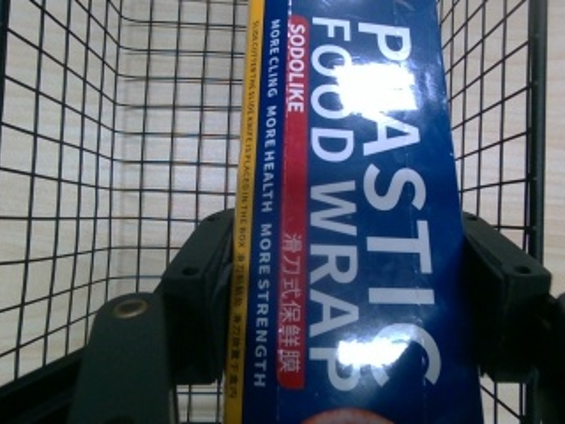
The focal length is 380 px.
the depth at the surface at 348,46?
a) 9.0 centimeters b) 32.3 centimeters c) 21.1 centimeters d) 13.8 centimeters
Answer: a) 9.0 centimeters
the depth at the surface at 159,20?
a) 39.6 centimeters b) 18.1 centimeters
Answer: b) 18.1 centimeters
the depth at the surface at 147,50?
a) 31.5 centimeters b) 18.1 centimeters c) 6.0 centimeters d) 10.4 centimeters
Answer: b) 18.1 centimeters
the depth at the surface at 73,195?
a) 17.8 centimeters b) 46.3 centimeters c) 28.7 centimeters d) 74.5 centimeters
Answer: a) 17.8 centimeters
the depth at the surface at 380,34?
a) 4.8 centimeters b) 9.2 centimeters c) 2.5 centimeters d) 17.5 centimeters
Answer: b) 9.2 centimeters
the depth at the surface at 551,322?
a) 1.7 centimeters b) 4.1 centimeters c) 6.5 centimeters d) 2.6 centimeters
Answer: c) 6.5 centimeters
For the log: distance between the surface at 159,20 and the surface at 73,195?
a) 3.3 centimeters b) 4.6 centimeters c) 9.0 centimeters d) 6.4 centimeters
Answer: c) 9.0 centimeters
